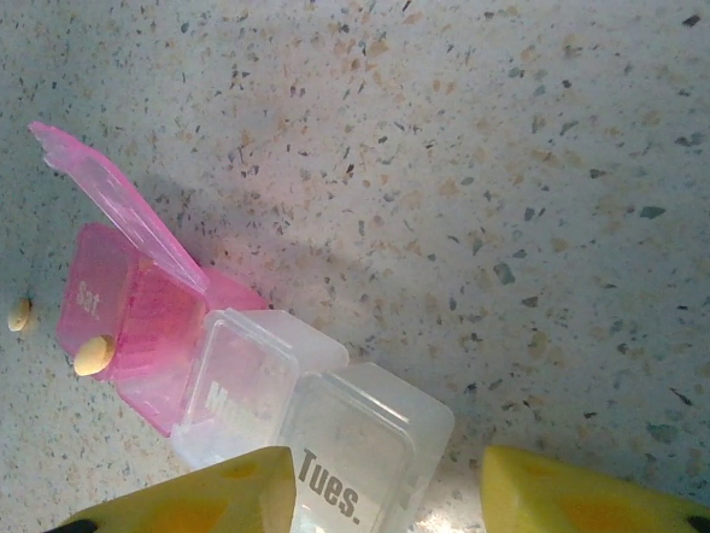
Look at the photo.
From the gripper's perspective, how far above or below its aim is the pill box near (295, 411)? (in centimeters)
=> up 1.0
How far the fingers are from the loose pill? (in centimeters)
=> 18.1
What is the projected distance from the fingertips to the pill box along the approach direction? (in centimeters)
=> 0.5
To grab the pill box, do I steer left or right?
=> left
